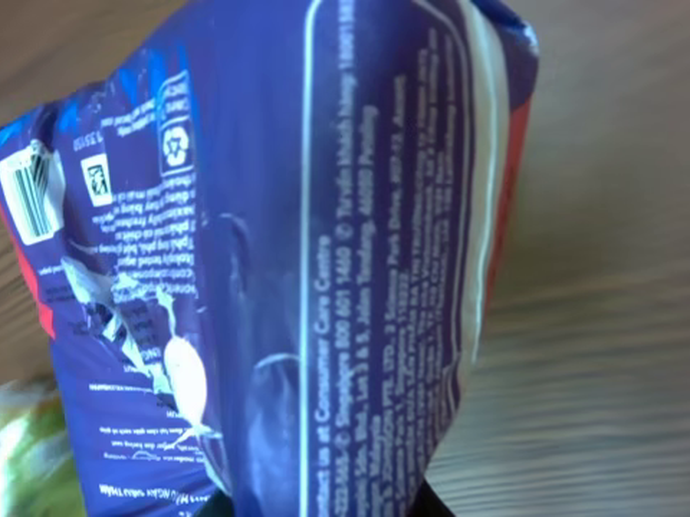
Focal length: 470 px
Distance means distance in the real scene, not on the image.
(1) How far do you reckon the spot at pixel (281,494) is from the spot at pixel (302,138)?
Solution: 4.3 centimetres
(2) If you stretched a string from the spot at pixel (391,28) straight to the spot at pixel (240,328), how long would it be?
Solution: 4.0 centimetres
(3) Find the distance between the spot at pixel (555,405) and the camera.
Solution: 21.9 centimetres
(4) I want to know how far the spot at pixel (672,249) is from the spot at pixel (555,405).
Solution: 8.4 centimetres
